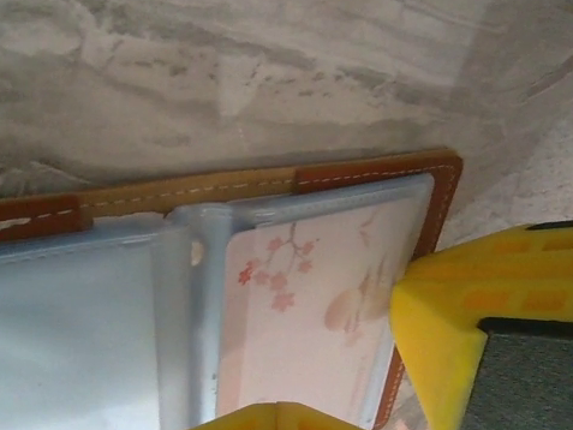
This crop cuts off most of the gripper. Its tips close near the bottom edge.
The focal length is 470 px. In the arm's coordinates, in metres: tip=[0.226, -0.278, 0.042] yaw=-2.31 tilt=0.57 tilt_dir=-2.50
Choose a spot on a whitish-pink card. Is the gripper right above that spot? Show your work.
Whitish-pink card: pixel (318, 311)
Going straight down, the gripper lands at: (227, 364)
Offset right in the image: about 0.026 m
Offset up in the image: about 0.004 m
Image right, in the arm's axes = (cos(yaw), sin(yaw)) = (cos(-2.31), sin(-2.31)) = (-0.674, -0.739)
Image up, in the arm's axes = (-sin(yaw), cos(yaw)) = (0.739, -0.674)
Move = offset right * image right + offset up * image up = 0.026 * (-0.674, -0.739) + 0.004 * (0.739, -0.674) = (-0.015, -0.022) m
New position = tip + move = (0.226, -0.278) + (-0.015, -0.022) = (0.211, -0.300) m
Distance to move = sqrt((-0.015)^2 + (-0.022)^2) = 0.027 m
Lined up (within 0.02 m)? 0.027 >= 0.02, so no
